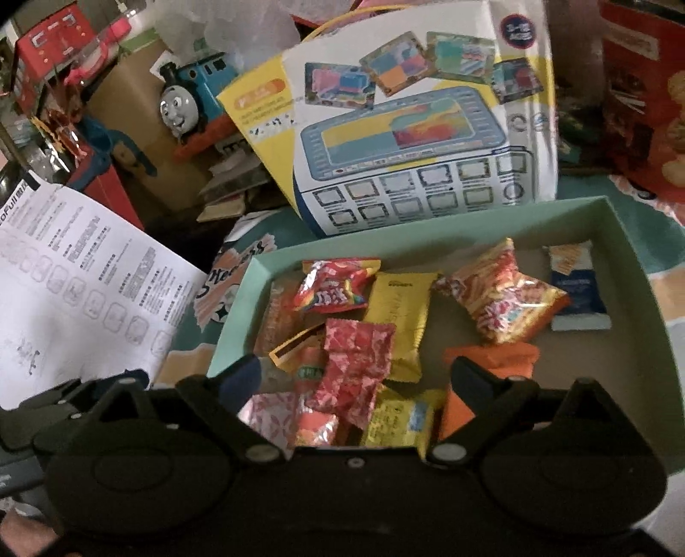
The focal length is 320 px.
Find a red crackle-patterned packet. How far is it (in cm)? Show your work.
Location: (360, 348)
Opposite edges: (327, 364), (384, 378)
Apparent span = √((384 - 327)² + (378 - 364)²) = 59 px
Real span ≈ 4.5 cm
Depth = focal length · real span / apparent span = 320 · 4.5 / 59 = 24.4 cm
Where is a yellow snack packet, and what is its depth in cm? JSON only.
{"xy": [400, 296], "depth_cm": 28.3}
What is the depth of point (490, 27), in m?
0.170
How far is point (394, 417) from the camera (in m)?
0.218
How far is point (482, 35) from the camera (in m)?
0.178
